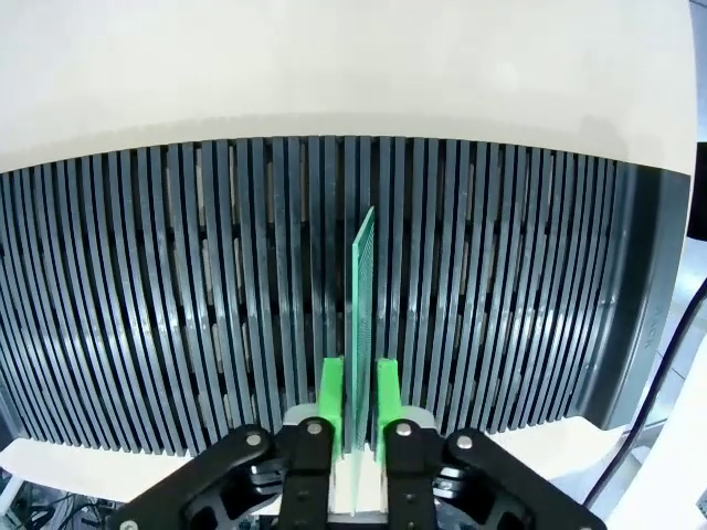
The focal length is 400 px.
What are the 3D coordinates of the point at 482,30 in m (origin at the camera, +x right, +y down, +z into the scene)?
(0.070, -0.132, 0.176)

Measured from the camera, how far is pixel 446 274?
0.193 meters

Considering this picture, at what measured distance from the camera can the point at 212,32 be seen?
0.161 metres

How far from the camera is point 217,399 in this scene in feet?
0.653

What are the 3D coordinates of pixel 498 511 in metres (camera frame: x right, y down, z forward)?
(0.036, 0.058, 0.080)

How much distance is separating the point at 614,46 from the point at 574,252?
5.64 inches

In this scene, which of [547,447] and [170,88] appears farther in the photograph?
[547,447]

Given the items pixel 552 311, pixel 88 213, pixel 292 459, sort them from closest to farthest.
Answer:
pixel 292 459 < pixel 88 213 < pixel 552 311

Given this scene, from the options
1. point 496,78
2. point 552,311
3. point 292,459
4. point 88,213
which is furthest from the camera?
point 552,311

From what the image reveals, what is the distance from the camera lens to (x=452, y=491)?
93mm

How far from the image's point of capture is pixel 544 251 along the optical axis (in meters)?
0.197

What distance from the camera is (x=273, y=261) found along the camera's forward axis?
0.185 m

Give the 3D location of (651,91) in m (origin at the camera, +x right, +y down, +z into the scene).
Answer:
(0.208, -0.129, 0.196)

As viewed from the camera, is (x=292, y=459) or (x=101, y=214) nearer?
(x=292, y=459)

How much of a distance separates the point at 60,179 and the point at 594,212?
28.4 cm

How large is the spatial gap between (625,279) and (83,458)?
15.55 inches

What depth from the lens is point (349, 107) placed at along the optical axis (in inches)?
7.20

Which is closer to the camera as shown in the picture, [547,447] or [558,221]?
[558,221]

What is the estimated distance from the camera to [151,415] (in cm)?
20.2

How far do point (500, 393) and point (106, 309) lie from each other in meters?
0.229

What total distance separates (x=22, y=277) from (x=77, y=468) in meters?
0.165

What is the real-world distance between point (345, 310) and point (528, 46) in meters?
0.179

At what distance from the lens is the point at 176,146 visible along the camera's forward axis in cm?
15.7
